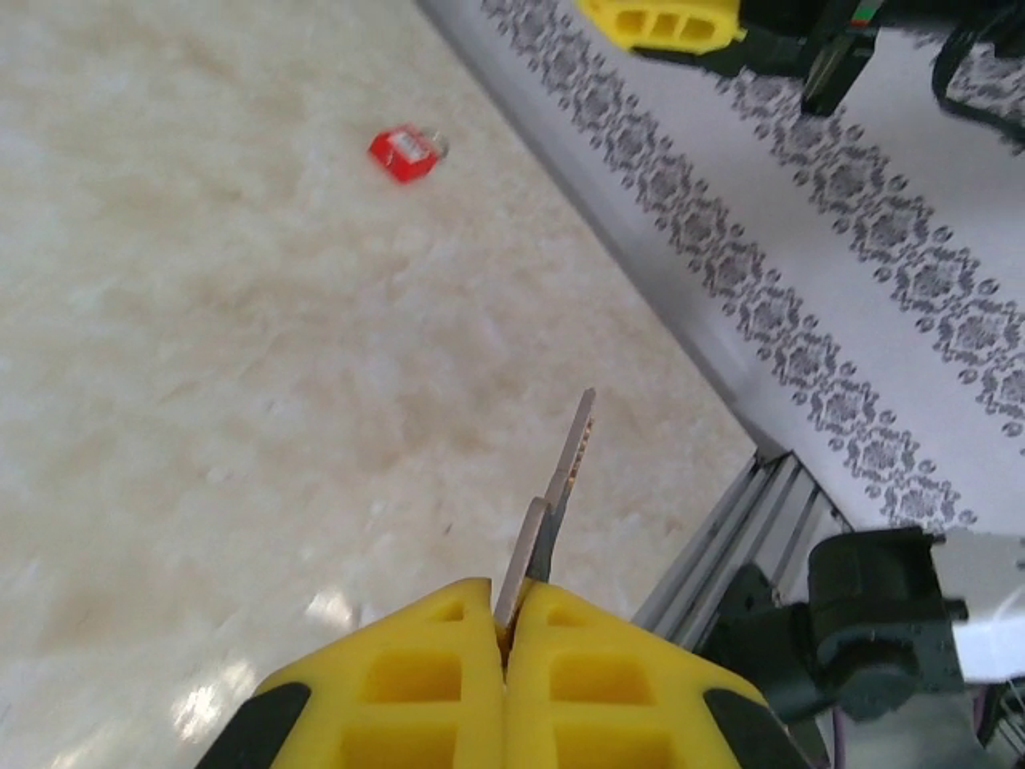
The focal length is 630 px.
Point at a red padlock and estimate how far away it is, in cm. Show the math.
Location: (407, 151)
Opposite edges: (390, 130), (430, 170)
Size in the image = √((430 - 390)² + (170 - 130)²) = 57 px
Physical size ≈ 4.3 cm
Distance = focal length × physical size / size in the image = 630 × 4.3 / 57 = 47.5 cm
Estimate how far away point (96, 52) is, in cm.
38.5
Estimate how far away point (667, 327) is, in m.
0.66
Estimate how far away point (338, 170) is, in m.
0.47
